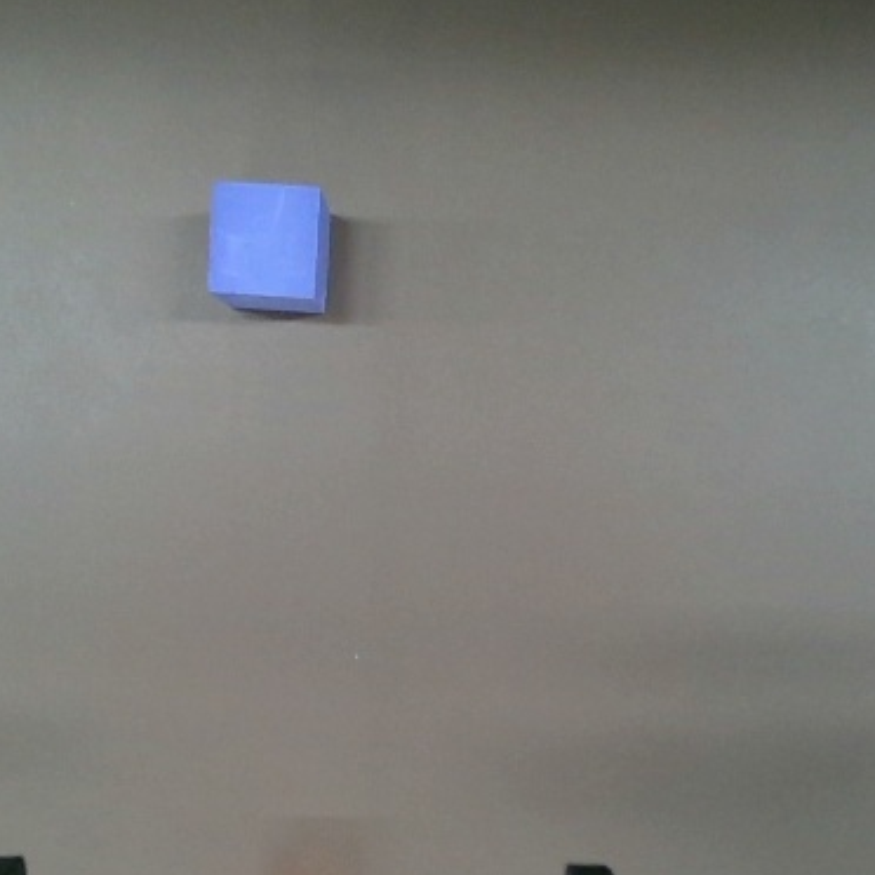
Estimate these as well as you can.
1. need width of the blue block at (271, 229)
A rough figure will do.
about 64 mm
